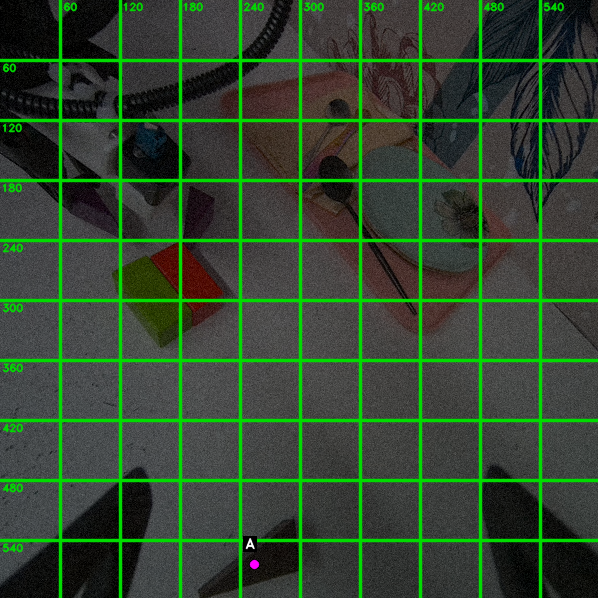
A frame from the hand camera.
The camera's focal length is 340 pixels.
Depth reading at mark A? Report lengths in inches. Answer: 8.2 in
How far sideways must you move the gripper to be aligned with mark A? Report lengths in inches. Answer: 1.6 in to the left
